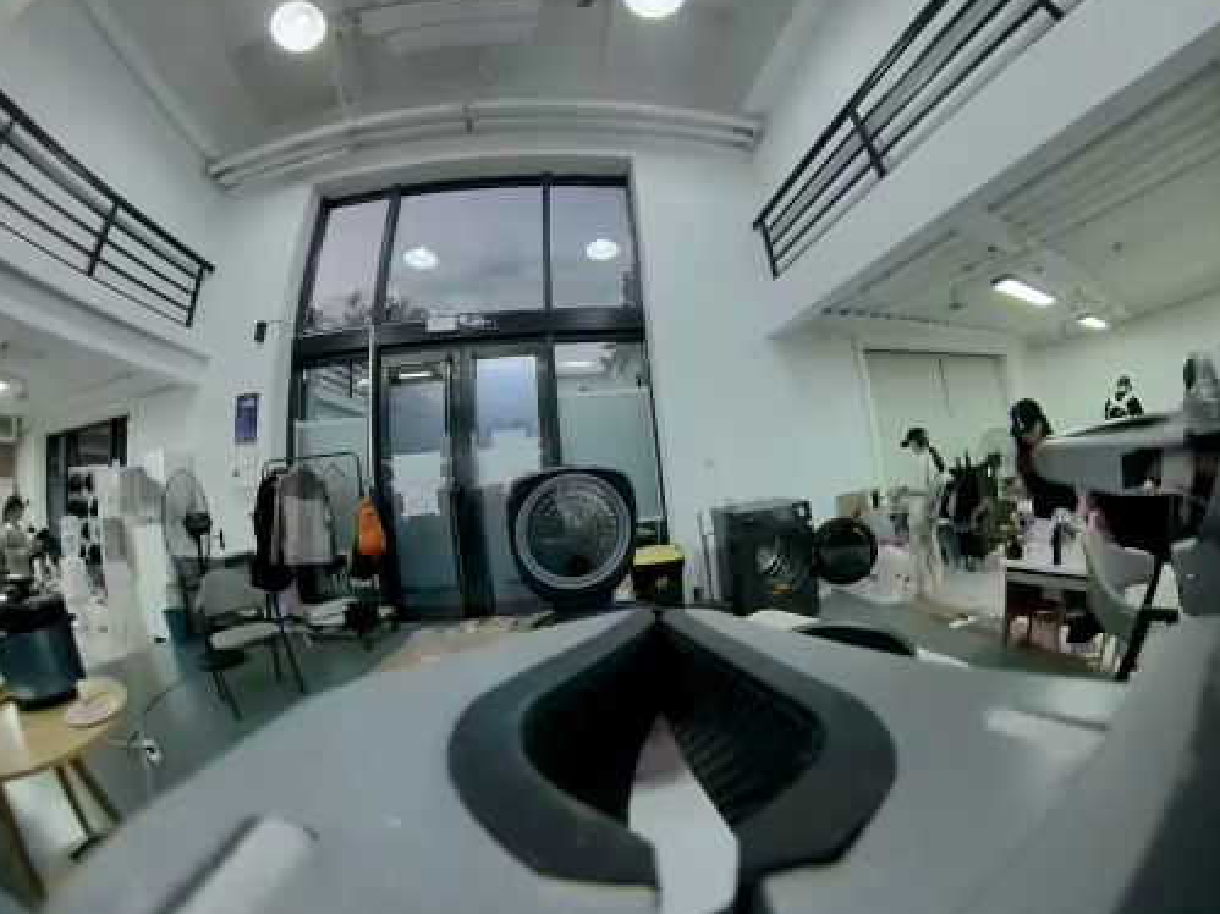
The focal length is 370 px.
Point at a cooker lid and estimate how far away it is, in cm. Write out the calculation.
Pixel: (573, 533)
Edge pixels: (509, 540), (634, 540)
Size in the image = 634 - 509 = 125 px
Real size: about 24.8 cm
Depth = focal length * real size / size in the image = 370 * 24.8 / 125 = 73.4 cm
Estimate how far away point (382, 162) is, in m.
2.772
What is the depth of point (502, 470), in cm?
308.5
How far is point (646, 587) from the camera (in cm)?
261.6
